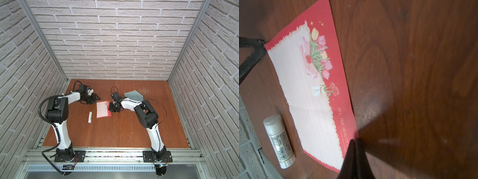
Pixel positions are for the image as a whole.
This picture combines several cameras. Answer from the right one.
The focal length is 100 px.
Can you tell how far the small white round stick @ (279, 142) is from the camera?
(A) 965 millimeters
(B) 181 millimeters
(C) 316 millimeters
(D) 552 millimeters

B

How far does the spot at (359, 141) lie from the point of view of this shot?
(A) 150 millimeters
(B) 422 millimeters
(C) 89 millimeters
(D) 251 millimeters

C

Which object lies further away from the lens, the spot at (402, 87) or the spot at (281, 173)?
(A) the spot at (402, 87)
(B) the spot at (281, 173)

B

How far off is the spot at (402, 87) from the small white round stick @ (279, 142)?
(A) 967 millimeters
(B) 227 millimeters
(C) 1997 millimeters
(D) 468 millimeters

B

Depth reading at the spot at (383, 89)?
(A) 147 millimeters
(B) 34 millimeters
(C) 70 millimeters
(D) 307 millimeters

C

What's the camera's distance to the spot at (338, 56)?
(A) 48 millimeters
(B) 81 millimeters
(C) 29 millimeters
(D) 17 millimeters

B

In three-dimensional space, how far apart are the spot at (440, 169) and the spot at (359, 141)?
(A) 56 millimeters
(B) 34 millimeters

A

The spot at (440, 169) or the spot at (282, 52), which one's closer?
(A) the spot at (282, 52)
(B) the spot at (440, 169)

B

